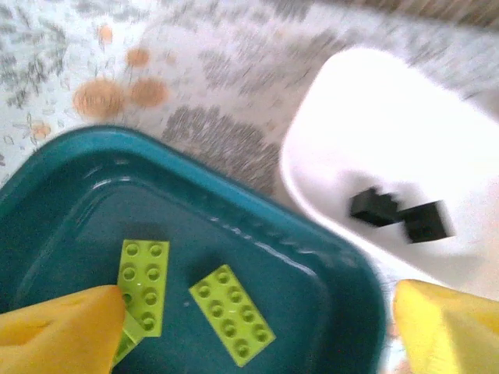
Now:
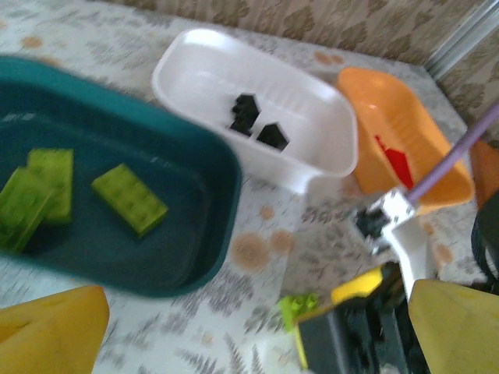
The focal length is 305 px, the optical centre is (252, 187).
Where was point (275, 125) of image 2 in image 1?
[434, 205]
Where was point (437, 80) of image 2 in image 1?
out of view
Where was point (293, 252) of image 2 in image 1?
out of view
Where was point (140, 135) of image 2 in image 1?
[254, 222]
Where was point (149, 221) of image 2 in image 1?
[251, 352]
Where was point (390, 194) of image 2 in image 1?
out of view
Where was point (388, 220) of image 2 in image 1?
out of view
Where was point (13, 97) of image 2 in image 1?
[111, 163]
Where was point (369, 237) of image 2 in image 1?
out of view
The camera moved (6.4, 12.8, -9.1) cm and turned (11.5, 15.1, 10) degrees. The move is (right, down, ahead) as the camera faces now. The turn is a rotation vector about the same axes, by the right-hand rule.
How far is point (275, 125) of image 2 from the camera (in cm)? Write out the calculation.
Match in image 1: (434, 205)
Lens distortion: small
Corrected for the turn = (434, 205) rotated by (-11.5, -15.1, -10) degrees = (346, 240)
Disparity in y = 240 - 125 = 115 px
Pixels from centre = 240 - 187 = 53 px
Depth = (focal length * move down - pixels from centre * move ahead) / disparity = (305 * 12.8 - 53 * (-9.1)) / 115 = (3904 - (-482.3)) / 115 = 4386.3 / 115 = 38.1 cm
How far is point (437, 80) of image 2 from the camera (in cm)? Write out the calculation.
Match in image 1: out of view, so can't triangulate
Estimated depth ~ 78.0 cm
